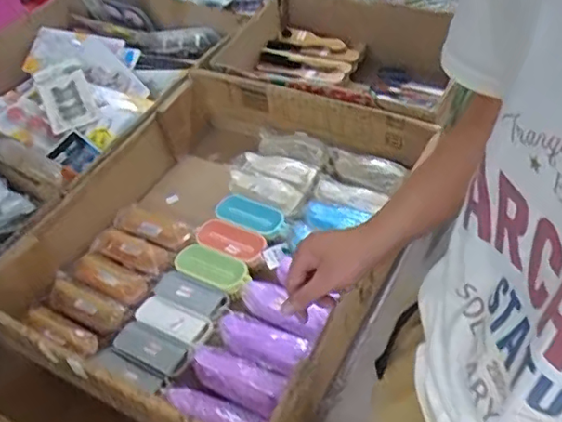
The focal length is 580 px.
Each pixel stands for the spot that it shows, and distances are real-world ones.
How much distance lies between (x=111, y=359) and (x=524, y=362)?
0.60m

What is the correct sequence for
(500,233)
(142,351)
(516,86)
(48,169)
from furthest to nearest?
(48,169) > (142,351) > (500,233) > (516,86)

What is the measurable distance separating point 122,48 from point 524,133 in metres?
1.01

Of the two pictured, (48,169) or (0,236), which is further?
(48,169)

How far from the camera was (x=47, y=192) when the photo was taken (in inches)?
37.27

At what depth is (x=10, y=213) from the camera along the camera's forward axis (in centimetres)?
94.2

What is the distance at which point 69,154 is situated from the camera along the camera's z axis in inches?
42.85

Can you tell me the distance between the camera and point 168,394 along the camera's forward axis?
72.9 cm

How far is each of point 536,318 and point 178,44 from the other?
98.2 centimetres

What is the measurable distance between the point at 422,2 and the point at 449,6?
64 millimetres

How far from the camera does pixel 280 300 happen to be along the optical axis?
0.82 metres

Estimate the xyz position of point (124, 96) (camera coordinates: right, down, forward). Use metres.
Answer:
(-0.313, -0.229, 1.150)

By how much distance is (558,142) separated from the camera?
0.30m

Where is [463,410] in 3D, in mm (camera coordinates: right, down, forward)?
(137, 150, 435)

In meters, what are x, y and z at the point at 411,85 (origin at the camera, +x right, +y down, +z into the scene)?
(0.248, -0.239, 1.102)

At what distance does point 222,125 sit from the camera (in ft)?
3.67

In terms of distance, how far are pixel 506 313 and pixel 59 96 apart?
0.98 metres

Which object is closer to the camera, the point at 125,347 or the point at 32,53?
the point at 125,347

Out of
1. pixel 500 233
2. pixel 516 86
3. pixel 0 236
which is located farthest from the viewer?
pixel 0 236

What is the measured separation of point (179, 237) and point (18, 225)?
10.75 inches

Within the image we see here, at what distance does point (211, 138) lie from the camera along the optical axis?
1.13 m

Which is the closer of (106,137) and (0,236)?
(0,236)

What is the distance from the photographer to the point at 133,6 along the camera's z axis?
46.28 inches
